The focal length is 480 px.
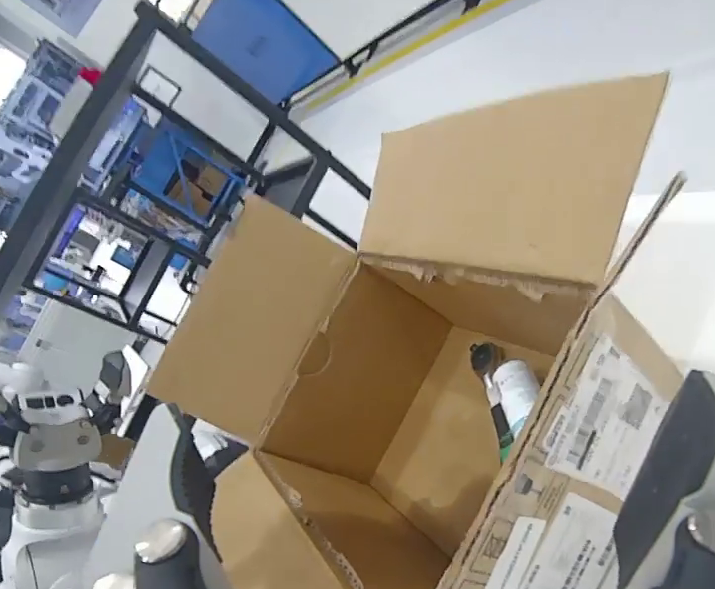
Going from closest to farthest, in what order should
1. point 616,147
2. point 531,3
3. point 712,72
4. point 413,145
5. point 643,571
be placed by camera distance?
point 643,571, point 616,147, point 413,145, point 712,72, point 531,3

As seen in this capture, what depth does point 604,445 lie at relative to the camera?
25.9 cm

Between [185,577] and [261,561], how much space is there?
0.319m

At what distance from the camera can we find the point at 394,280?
1.710ft

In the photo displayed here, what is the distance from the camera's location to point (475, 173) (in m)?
0.364

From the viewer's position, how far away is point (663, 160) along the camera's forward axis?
48.55 inches

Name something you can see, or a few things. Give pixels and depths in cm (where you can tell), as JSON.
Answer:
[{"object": "bottle", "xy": [512, 383]}, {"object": "box", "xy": [382, 446], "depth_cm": 53.6}]

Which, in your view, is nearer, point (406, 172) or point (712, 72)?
point (406, 172)

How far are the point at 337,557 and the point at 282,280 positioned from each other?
273 mm

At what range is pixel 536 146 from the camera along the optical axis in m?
0.315

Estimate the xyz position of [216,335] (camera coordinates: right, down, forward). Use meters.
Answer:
(-0.134, 0.045, 0.489)

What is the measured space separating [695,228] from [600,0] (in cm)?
197.8

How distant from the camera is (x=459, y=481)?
448mm

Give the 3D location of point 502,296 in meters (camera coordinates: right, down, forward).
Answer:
(0.107, 0.005, 0.354)

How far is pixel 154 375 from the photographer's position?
1.553ft

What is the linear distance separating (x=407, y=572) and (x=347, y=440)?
186 millimetres

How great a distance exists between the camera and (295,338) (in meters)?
0.502

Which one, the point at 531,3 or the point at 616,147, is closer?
the point at 616,147
